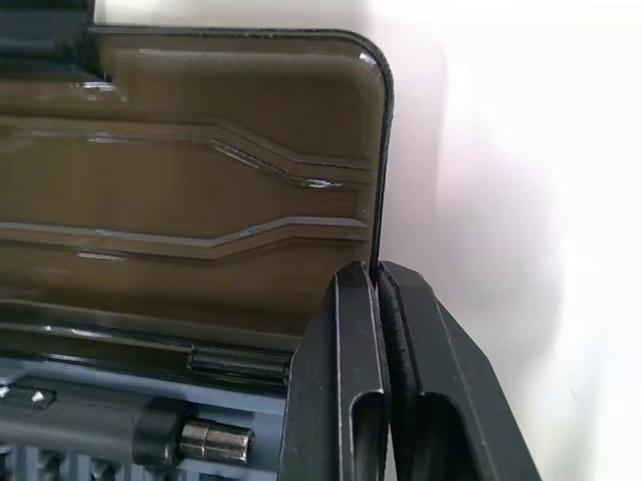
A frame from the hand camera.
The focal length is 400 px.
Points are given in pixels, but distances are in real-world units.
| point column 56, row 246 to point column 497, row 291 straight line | 12.6 cm |
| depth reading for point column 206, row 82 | 9.8 cm |
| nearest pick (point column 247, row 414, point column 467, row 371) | point column 467, row 371 |
